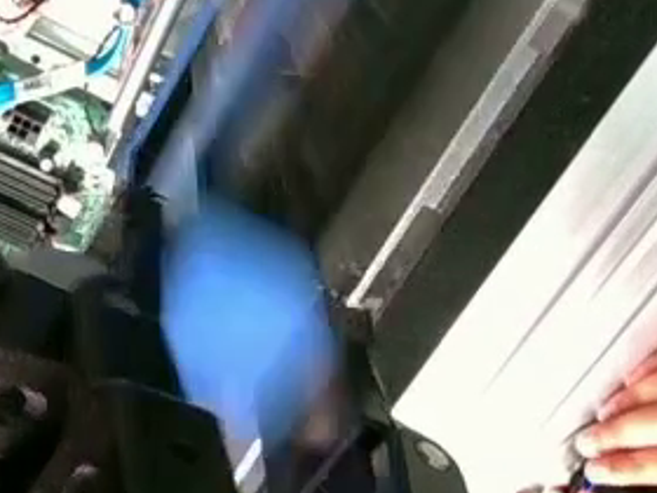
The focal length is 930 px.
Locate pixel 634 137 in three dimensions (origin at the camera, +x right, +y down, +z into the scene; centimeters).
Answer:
(13.0, -4.6, 43.7)

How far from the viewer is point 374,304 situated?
255 millimetres

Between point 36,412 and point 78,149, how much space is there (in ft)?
0.96

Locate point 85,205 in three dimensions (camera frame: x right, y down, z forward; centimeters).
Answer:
(-10.2, -1.8, 38.5)

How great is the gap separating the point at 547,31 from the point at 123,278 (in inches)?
5.76

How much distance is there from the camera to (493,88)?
0.24m

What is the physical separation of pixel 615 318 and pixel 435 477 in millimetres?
375

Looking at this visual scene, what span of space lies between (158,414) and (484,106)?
167mm

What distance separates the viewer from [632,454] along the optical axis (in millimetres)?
466

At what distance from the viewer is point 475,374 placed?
18.69 inches

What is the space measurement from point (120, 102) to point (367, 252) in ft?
0.25

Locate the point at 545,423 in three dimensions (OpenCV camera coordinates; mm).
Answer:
(110, 92, 493)

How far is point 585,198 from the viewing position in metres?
0.45

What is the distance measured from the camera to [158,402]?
93 mm

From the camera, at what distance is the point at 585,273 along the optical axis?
18.16 inches

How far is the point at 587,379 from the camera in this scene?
0.49m

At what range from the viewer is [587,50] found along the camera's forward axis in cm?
23.3
